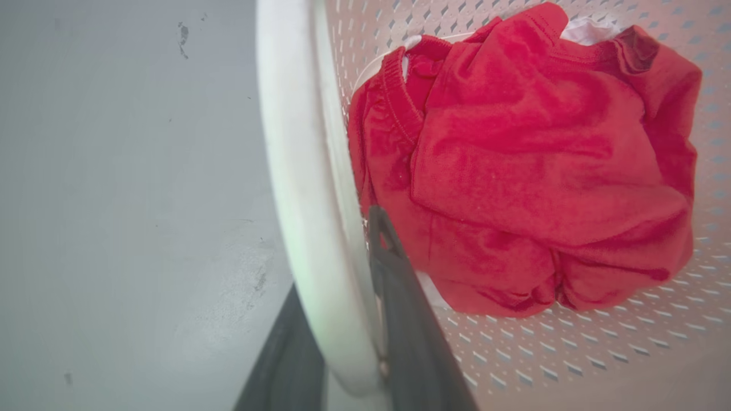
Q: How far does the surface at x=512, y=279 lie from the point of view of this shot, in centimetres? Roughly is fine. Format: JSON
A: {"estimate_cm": 18}
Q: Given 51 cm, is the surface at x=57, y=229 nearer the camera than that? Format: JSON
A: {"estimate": true}
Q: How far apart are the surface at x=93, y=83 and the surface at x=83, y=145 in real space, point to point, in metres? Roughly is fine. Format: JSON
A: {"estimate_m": 0.06}
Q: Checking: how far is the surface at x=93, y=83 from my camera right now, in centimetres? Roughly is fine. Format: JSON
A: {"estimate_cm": 26}
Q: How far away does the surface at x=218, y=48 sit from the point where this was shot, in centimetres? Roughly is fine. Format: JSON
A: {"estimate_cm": 26}
